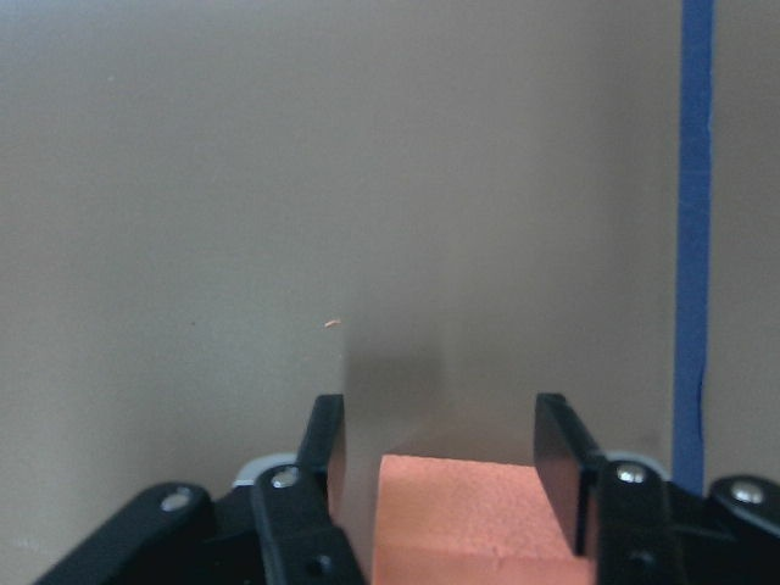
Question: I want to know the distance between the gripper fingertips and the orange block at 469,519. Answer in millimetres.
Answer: 32 millimetres

